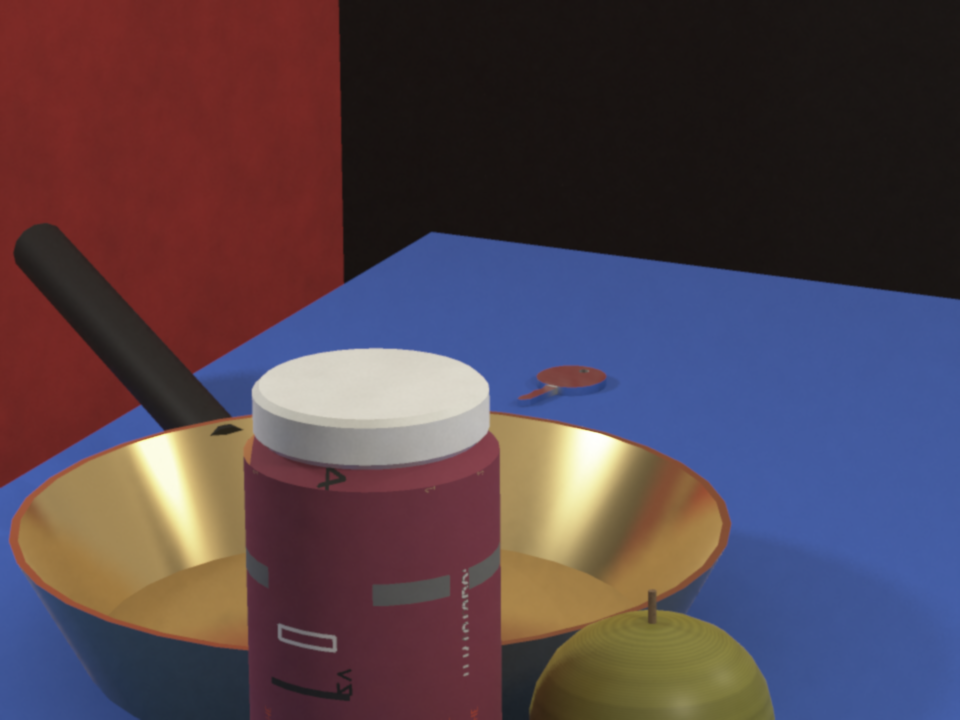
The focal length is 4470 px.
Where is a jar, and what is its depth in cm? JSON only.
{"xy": [373, 540], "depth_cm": 126.4}
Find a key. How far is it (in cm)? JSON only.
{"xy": [565, 383], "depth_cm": 175.3}
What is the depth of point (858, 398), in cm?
174.5
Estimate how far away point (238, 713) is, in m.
1.404
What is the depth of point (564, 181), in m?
3.540
